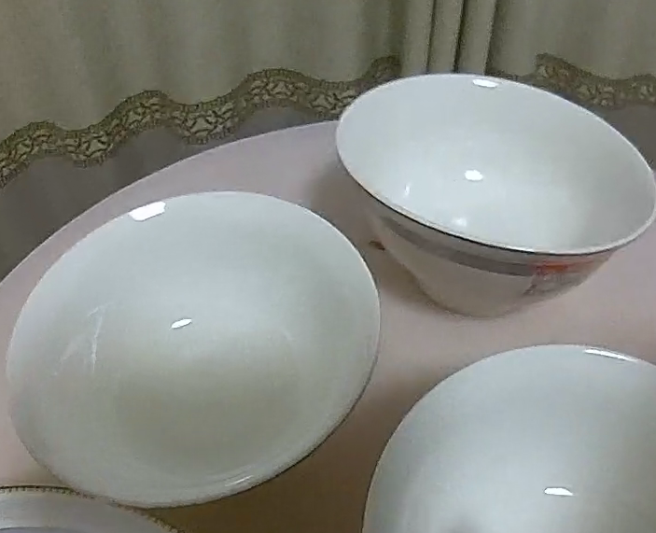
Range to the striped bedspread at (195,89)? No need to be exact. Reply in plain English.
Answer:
I can't see the striped bedspread here.
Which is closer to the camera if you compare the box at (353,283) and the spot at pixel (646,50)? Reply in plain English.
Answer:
I can't tell, because I don't see any box.
Need depth of the shallow white bowl at (192,344) from the camera. No need to be exact. Reply in plain English.
Answer:
That's 29 centimeters.
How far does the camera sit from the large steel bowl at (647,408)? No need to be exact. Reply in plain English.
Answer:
I don't see any large steel bowl in this image.
